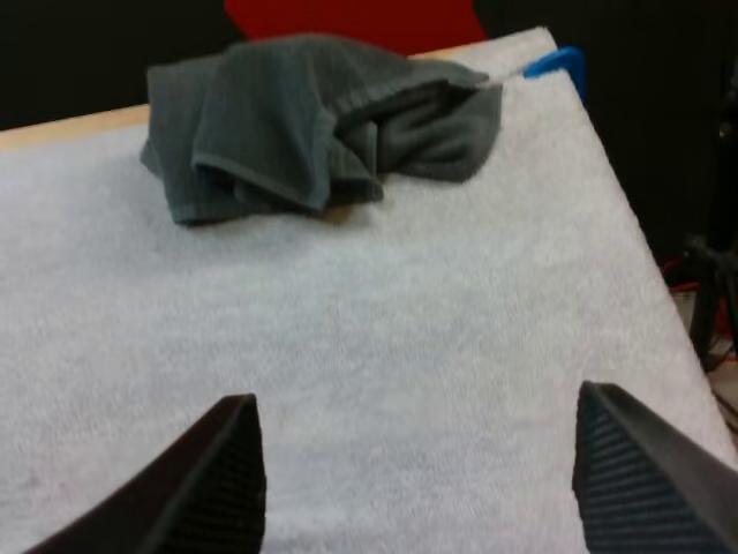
Looking through the camera, pixel (x=505, y=346) is about 0.411 m away.
In this image, the depth of pixel (x=308, y=112) is roughly 0.499 m.
Seen from the camera, pixel (x=15, y=59) lies at a depth of 0.910 m.
Comparing pixel (x=409, y=34) and pixel (x=644, y=215), the more distant object is pixel (x=644, y=215).
From pixel (x=308, y=112) to pixel (x=409, y=34) it is 0.347 m.
Pixel (x=457, y=105) is at a depth of 0.567 m.
Measured from the camera, pixel (x=430, y=96) is 0.546 m away.
